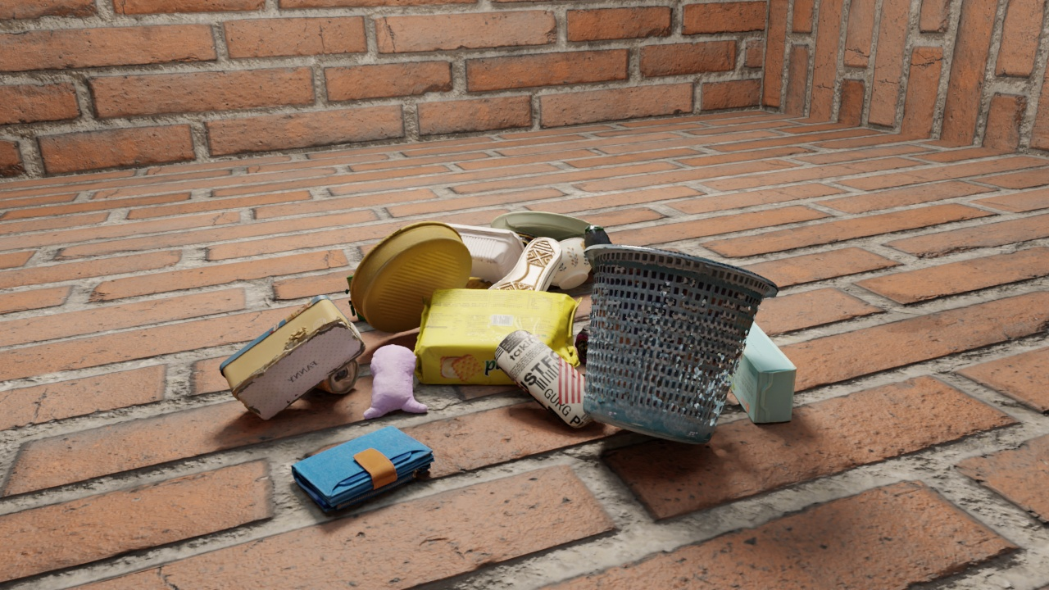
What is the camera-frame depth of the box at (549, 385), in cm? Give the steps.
Opposite edges: (499, 344), (591, 420)
Actual span across the view ≈ 15.4 cm
Apparent span = √((591 - 499)² + (420 - 344)²) = 119 px
Focal length ≈ 750 px
Distance from the camera = focal length · actual span / apparent span = 750 · 15.4 / 119 = 97.1 cm
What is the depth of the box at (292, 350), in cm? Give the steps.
Opposite edges: (235, 398), (348, 319)
Actual span across the view ≈ 18.0 cm
Apparent span = √((348 - 235)² + (398 - 319)²) = 138 px
Distance from the camera = focal length · actual span / apparent span = 750 · 18.0 / 138 = 97.8 cm
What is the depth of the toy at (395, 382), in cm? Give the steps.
Opposite edges: (391, 344), (391, 412)
Actual span across the view ≈ 9.1 cm
Apparent span = 412 - 344 = 68 px
Distance from the camera = focal length · actual span / apparent span = 750 · 9.1 / 68 = 100.4 cm
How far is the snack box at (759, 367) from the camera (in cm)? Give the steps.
Opposite edges: (761, 328), (752, 422)
Actual span across the view ≈ 12.4 cm
Apparent span = √((761 - 752)² + (422 - 328)²) = 94 px
Distance from the camera = focal length · actual span / apparent span = 750 · 12.4 / 94 = 98.9 cm
